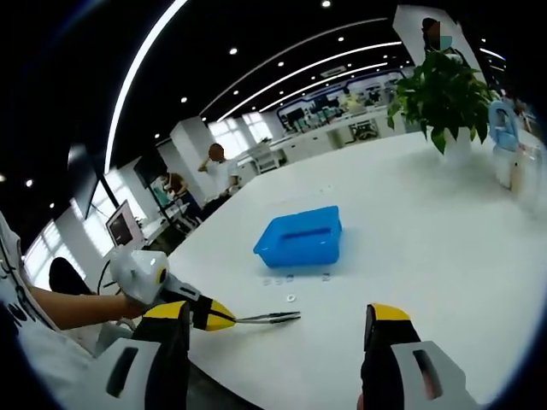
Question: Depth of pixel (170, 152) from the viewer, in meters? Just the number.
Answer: 3.968

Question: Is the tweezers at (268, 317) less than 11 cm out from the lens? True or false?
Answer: false

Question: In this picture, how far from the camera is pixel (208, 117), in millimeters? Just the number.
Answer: 4326

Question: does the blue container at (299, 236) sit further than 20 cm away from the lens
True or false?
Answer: true

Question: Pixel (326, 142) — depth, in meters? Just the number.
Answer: 2.401

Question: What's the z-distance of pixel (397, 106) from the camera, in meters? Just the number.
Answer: 0.388

